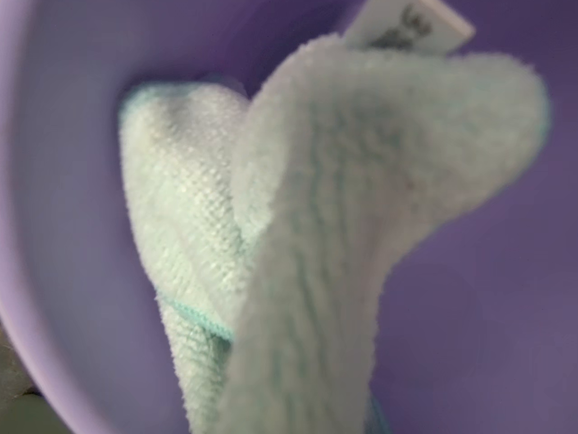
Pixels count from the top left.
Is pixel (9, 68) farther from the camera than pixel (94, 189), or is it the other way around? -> pixel (94, 189)
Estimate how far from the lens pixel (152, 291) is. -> 7.8 cm
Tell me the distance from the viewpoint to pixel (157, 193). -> 6.3 cm
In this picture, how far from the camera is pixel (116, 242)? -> 7.2 cm
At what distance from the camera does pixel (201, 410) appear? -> 6.8 cm
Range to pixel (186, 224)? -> 6.3 cm
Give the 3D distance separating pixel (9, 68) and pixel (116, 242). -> 3.8 cm
